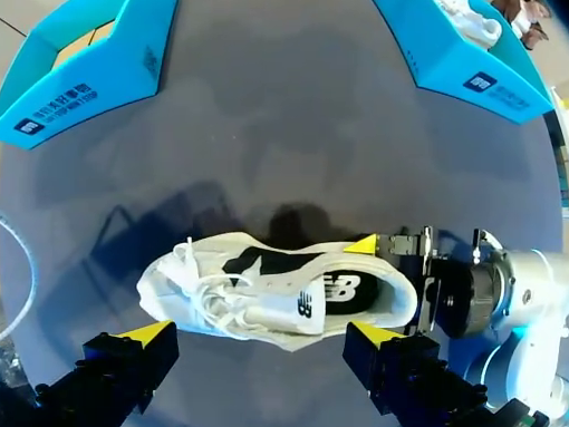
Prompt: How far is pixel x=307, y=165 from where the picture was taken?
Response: It's about 288 millimeters away.

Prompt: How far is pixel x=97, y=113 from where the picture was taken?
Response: It's about 272 millimeters away.

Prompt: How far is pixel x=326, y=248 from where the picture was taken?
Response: It's about 267 millimeters away.

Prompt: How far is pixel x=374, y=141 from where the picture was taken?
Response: It's about 295 millimeters away.

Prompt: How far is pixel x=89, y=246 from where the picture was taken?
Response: It's about 266 millimeters away.

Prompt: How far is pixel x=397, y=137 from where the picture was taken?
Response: It's about 297 millimeters away.

